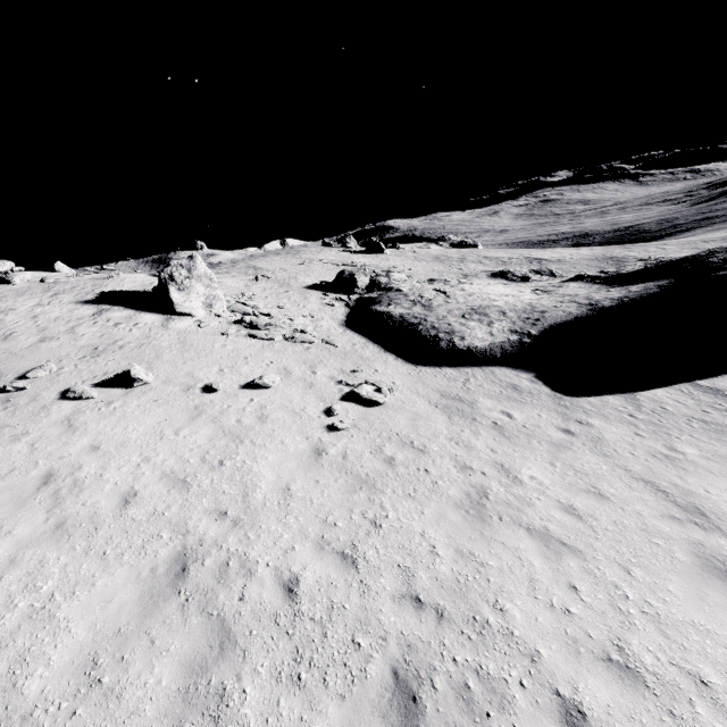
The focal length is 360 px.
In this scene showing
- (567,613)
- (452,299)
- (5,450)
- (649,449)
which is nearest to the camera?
(567,613)

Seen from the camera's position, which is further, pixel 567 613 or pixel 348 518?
pixel 348 518

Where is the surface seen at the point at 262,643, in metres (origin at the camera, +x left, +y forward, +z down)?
(1.43, 5.18, 3.99)

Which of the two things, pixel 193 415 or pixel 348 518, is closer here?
pixel 348 518

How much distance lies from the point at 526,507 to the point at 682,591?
2.65 m

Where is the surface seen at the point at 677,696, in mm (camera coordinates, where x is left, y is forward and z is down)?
(-3892, 4504, 4131)

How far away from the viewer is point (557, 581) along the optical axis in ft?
20.1

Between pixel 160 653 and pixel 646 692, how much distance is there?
251 inches

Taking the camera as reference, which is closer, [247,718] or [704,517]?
[247,718]

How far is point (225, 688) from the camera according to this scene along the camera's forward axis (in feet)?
15.2

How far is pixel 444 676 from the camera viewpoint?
4.79m

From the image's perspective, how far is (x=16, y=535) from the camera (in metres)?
6.69

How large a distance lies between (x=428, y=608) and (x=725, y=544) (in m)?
5.94

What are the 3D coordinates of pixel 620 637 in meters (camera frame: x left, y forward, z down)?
(-3.68, 5.20, 3.93)

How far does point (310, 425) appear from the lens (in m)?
11.2

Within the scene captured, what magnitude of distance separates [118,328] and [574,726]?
19.3 metres

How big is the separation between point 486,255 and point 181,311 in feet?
168

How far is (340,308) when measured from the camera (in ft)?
86.0

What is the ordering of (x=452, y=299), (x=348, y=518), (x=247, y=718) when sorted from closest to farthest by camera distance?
(x=247, y=718) → (x=348, y=518) → (x=452, y=299)

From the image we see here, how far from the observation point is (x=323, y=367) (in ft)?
51.5

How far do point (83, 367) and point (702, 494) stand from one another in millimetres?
18778

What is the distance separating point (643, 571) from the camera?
247 inches

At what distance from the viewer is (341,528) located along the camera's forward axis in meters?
7.27
